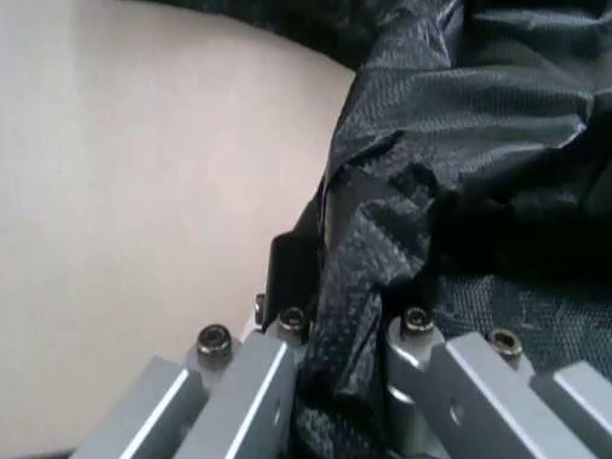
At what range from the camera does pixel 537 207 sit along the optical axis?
12.5 centimetres

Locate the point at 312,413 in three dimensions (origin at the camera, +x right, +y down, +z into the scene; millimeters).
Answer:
(1, 32, 92)

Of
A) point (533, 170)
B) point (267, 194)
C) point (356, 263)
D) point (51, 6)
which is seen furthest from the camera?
point (267, 194)

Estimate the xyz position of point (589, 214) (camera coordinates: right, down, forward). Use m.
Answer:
(0.092, -0.004, 0.129)

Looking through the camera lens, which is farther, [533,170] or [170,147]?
[170,147]

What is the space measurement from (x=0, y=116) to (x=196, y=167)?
0.143 meters

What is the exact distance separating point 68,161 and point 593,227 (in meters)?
0.330

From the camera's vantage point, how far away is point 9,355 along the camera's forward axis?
341 mm

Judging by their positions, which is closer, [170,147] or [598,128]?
[598,128]

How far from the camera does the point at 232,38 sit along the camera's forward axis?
1.028ft

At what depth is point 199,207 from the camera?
35.9 centimetres

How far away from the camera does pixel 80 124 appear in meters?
0.294

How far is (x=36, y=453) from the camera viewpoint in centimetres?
39.3

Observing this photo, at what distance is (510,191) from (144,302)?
34.0 centimetres

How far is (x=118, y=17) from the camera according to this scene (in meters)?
0.277

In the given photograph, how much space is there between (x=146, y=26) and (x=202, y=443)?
28.1cm

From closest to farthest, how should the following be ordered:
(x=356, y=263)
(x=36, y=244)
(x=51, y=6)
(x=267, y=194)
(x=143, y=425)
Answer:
(x=143, y=425) < (x=356, y=263) < (x=51, y=6) < (x=36, y=244) < (x=267, y=194)

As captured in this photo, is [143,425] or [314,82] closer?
[143,425]

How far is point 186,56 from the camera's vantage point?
305 millimetres

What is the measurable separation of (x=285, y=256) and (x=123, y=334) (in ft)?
1.045

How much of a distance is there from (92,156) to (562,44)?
309 millimetres

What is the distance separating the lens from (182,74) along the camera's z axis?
30.9 centimetres

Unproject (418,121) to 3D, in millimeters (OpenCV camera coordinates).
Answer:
(33, -24, 116)
